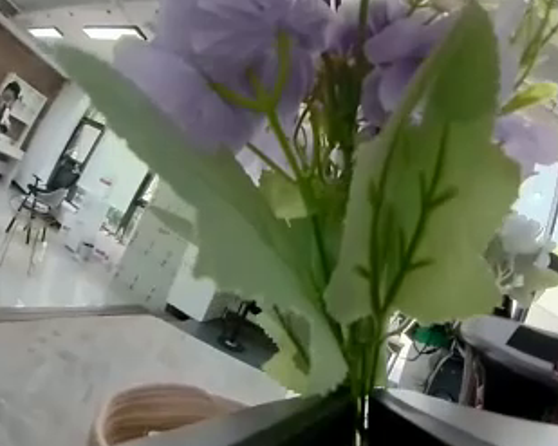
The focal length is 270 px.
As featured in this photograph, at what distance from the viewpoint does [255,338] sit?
2930mm

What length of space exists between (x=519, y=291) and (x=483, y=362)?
10.2cm

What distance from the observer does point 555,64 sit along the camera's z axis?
2603 mm

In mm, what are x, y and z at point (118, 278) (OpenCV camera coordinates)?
(-2069, 656, 3387)

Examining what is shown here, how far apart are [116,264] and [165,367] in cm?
374.2

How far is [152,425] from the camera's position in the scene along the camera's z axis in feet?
0.784

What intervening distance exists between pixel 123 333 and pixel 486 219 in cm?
63.5

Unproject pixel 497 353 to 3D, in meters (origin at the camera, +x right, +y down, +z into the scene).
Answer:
(0.142, 0.087, 0.131)

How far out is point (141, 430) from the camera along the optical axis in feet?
0.759

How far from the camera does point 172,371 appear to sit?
1.518 feet

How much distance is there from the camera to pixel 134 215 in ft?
13.842

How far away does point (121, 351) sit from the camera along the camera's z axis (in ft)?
1.494

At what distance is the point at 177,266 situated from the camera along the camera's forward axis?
3.154 meters

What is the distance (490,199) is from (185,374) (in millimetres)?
545

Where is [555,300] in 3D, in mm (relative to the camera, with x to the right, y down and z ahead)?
(3891, 1054, 2516)

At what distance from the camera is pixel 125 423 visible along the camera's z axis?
0.222 metres
